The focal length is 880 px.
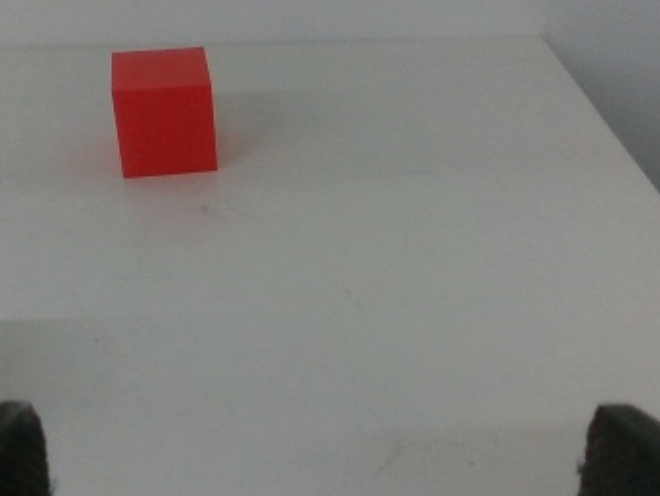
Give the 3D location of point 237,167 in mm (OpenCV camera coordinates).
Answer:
(-51, -45, 488)

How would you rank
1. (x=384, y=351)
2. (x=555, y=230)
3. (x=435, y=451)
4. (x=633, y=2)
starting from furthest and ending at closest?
(x=633, y=2)
(x=555, y=230)
(x=384, y=351)
(x=435, y=451)

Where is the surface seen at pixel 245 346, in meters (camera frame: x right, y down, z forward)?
(-0.035, 0.041, 0.369)

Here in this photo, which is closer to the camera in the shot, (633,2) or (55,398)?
(55,398)

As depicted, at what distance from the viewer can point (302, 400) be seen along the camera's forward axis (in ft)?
1.133

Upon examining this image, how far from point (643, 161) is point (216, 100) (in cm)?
36.3

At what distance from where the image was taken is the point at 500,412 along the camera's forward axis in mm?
346

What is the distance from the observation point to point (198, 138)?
18.48 inches

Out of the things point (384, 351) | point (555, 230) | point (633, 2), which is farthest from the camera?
point (633, 2)

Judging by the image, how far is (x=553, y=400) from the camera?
0.352m

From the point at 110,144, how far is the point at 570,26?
0.347m

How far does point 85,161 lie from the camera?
486 mm

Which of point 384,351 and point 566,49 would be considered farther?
point 566,49

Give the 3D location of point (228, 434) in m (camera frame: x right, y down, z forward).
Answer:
(-0.038, 0.069, 0.329)

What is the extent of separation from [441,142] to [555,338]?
17.4 cm

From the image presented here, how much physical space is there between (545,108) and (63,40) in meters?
0.330

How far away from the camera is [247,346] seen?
36.9cm

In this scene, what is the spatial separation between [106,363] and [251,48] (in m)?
0.327

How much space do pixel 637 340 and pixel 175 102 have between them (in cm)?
24.8

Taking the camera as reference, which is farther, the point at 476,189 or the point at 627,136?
the point at 627,136

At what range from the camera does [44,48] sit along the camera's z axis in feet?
1.982

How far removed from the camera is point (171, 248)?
42.3cm

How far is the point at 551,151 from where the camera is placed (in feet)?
1.695
